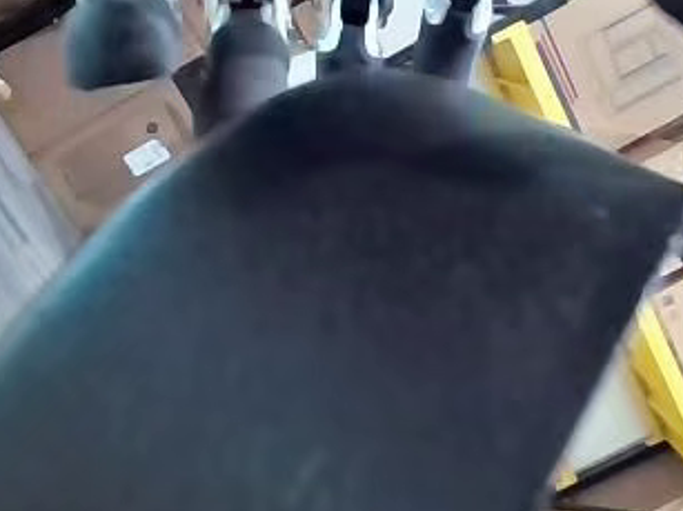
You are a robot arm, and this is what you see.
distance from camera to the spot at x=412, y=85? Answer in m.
approx. 0.078 meters
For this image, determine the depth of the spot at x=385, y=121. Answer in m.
approx. 0.073 meters
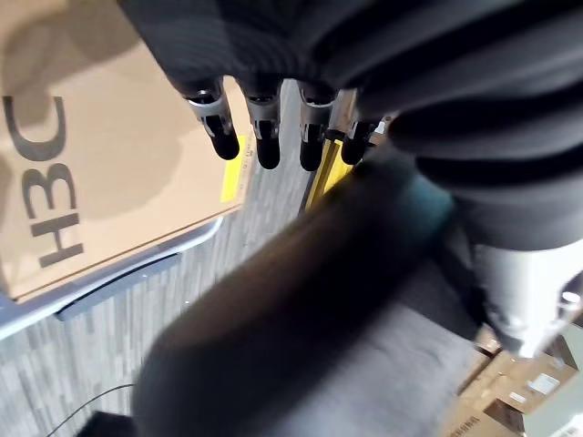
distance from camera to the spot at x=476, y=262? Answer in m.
approx. 0.113 meters
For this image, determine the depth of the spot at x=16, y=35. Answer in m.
approx. 0.175 meters
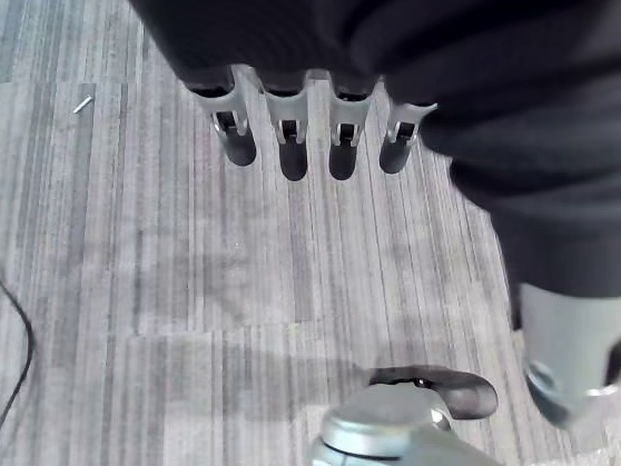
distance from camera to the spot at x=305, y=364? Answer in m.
approx. 0.563 meters
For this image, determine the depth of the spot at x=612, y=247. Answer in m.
approx. 0.066 meters
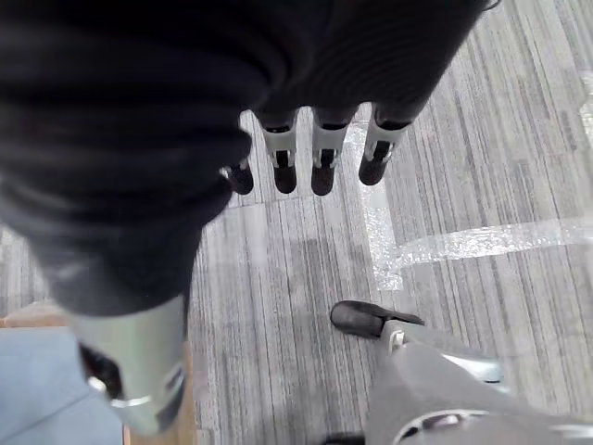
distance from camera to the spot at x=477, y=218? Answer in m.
approx. 0.594 meters
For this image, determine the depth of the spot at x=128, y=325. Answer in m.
approx. 0.067 meters
